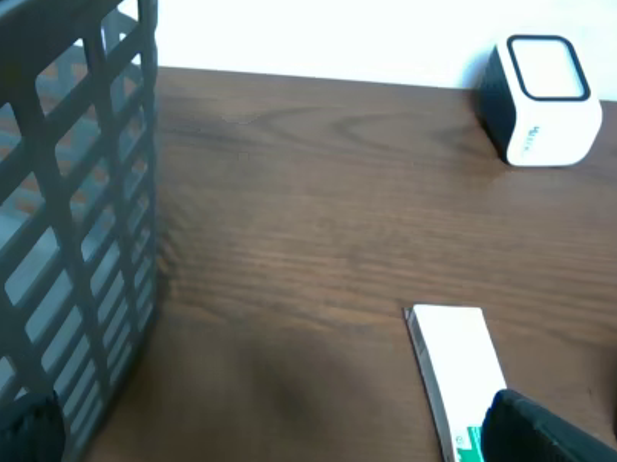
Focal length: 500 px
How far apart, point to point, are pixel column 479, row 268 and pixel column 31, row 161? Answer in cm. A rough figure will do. Somewhere around 36 cm.
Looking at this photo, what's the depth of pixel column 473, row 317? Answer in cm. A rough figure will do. I'd estimate 35 cm.
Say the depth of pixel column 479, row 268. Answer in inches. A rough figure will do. Roughly 17 in from the viewpoint.
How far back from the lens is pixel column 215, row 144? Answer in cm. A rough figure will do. 49 cm or so.
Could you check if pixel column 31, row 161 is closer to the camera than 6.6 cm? No.
